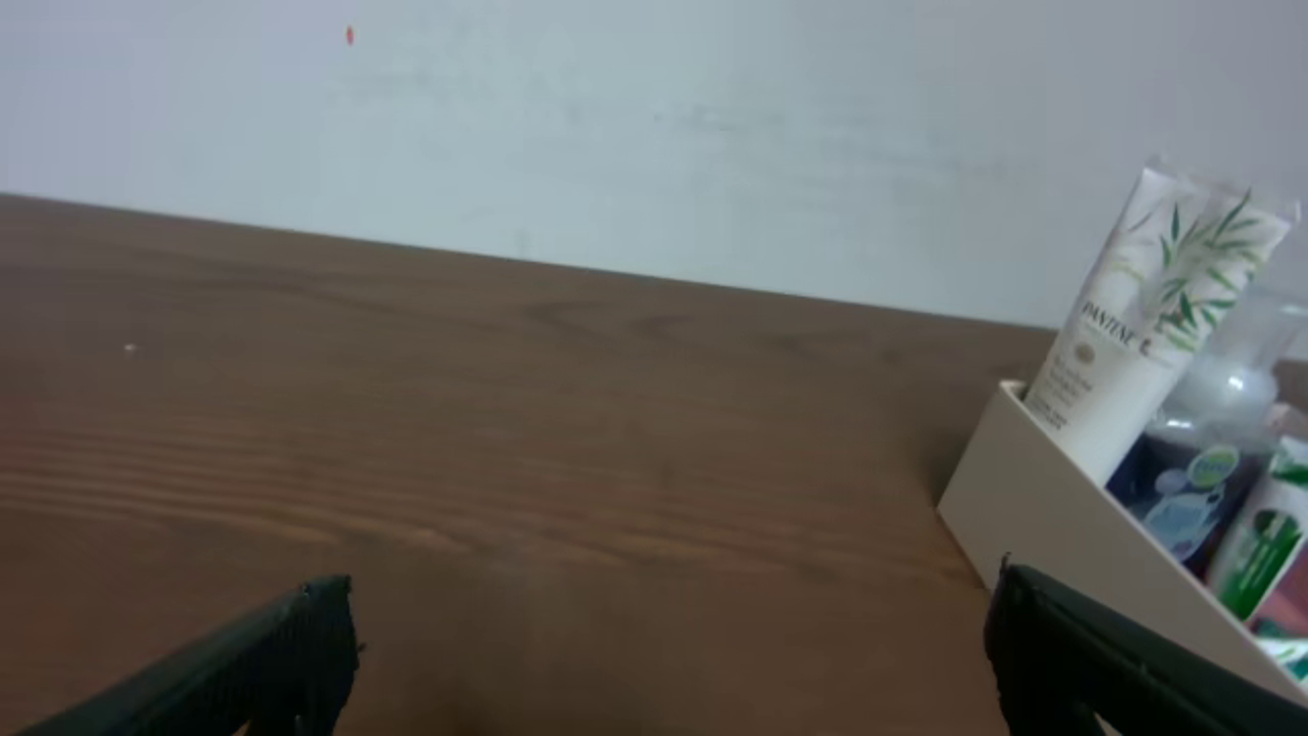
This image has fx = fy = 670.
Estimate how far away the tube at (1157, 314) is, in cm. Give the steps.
Physical span ≈ 5.4 cm
Edge pixels: (1094, 268), (1201, 346)
Apparent span = sqrt((1201 - 1094)^2 + (346 - 268)^2) = 132 px
Depth = focal length * physical span / apparent span = 670 * 5.4 / 132 = 27.4 cm
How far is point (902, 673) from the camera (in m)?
0.291
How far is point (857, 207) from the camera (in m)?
0.590
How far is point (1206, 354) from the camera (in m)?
0.315
